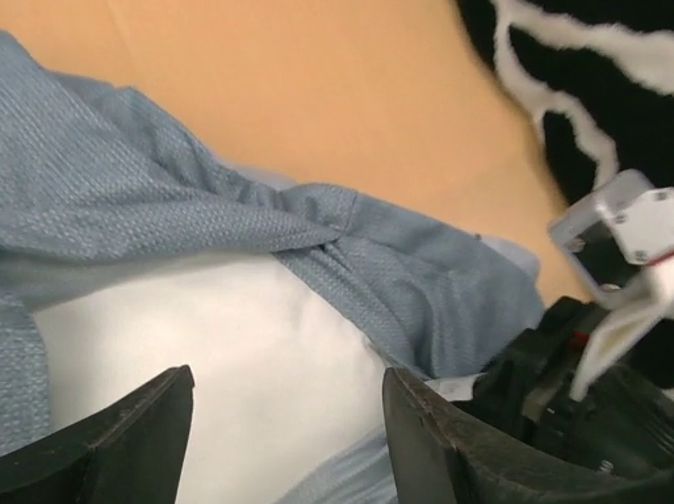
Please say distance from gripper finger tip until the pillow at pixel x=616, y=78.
Approximately 36.0 cm.

